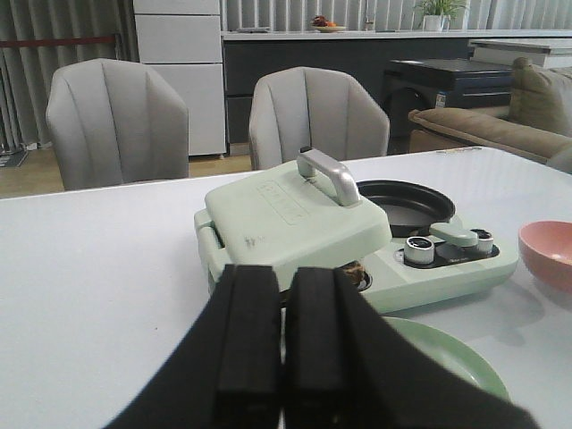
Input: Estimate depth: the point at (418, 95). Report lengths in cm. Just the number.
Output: 225.2
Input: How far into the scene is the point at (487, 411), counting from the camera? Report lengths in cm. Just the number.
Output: 6.1
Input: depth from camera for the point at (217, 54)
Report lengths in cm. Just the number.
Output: 320.9
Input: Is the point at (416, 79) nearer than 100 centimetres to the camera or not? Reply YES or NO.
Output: NO
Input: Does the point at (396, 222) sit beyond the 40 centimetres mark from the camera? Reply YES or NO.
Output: YES
